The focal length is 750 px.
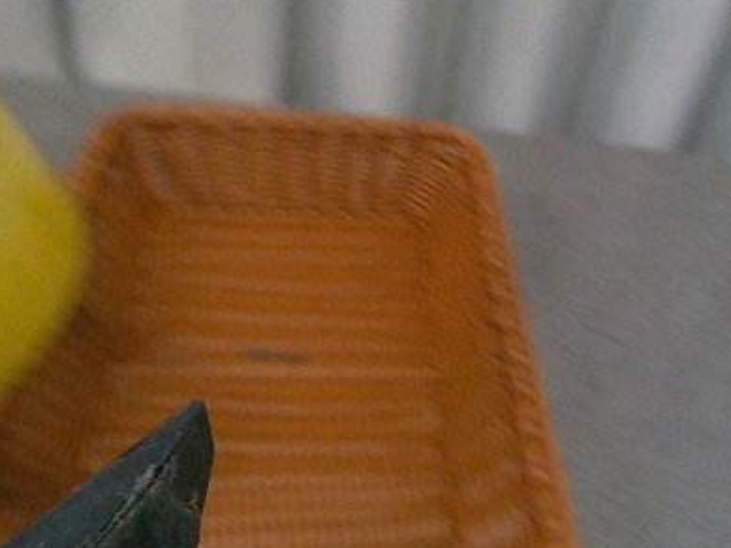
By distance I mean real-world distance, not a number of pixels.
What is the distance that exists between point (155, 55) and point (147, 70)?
0.017 m

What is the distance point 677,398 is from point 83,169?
37.7 cm

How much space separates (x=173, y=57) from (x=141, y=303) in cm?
26.2

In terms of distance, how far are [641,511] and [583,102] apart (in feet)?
1.305

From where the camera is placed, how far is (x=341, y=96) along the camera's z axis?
25.41 inches

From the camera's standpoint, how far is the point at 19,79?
2.026 feet

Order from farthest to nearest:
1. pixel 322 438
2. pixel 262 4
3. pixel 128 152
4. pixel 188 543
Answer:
pixel 262 4 > pixel 128 152 > pixel 322 438 > pixel 188 543

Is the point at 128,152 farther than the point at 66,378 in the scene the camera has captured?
Yes

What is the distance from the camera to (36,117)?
22.93 inches

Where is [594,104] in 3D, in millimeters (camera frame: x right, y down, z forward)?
(206, -153, 651)

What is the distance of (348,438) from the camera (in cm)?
38.0

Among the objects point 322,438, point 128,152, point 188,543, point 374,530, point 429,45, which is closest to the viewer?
point 188,543

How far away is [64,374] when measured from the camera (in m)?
0.382

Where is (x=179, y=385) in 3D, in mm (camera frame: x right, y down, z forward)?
(-94, 57, 395)

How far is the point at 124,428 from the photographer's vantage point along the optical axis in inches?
14.75

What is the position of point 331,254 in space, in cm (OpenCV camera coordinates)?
(-2.1, -1.3, 48.0)

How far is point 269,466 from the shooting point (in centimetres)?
36.6

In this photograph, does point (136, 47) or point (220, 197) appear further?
point (136, 47)

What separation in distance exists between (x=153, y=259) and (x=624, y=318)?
0.994 feet

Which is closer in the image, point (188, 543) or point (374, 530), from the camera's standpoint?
point (188, 543)

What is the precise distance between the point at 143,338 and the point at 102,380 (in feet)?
0.103

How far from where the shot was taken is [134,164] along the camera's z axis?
1.604ft

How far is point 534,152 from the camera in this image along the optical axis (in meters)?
0.638
